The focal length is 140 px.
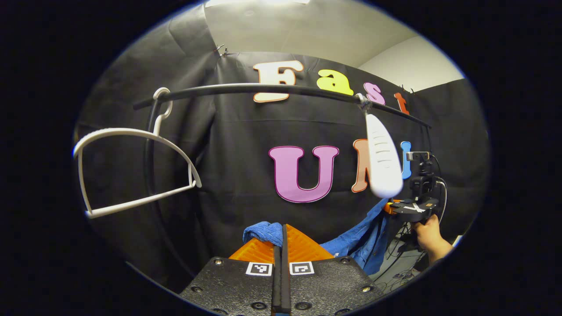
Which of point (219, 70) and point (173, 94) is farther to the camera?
point (219, 70)

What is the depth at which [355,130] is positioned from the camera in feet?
2.092

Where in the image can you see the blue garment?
(351, 241)

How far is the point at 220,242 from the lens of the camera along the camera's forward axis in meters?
0.507

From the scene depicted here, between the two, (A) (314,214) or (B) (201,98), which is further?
(A) (314,214)

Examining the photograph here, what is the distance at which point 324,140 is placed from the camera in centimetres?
62.5

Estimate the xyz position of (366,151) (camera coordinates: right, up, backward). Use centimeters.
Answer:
(43.8, 5.0, -61.5)

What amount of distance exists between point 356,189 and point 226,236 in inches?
26.93

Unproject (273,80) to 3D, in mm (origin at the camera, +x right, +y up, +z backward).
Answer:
(-33, 450, -598)

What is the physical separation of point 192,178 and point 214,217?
334 mm

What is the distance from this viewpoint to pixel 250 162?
0.591m

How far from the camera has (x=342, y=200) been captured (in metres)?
0.634

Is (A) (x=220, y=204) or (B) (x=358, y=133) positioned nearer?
(A) (x=220, y=204)

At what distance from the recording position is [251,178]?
1.936 ft

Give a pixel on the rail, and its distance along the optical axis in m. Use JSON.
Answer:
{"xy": [263, 89], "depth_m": 0.182}

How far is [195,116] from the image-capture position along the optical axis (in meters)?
0.441

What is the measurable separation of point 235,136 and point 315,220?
0.587 metres

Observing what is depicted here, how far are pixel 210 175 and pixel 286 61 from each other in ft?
2.573

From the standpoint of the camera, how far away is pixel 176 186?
31.1 cm
